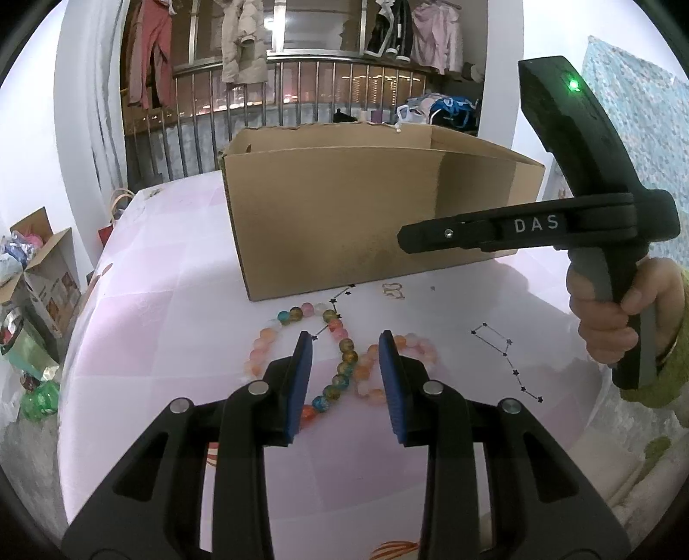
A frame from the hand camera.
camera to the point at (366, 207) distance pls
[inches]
The camera is 7.1 inches from the point at (366, 207).
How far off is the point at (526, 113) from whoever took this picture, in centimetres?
The depth is 13.8 centimetres.
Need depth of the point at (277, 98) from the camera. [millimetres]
About 1826 millimetres from the camera.
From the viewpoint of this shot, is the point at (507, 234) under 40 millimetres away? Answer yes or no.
No.
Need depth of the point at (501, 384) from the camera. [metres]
0.145 metres from the camera.
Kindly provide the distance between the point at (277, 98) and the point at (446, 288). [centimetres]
Roughly 230.4 centimetres in a straight line.
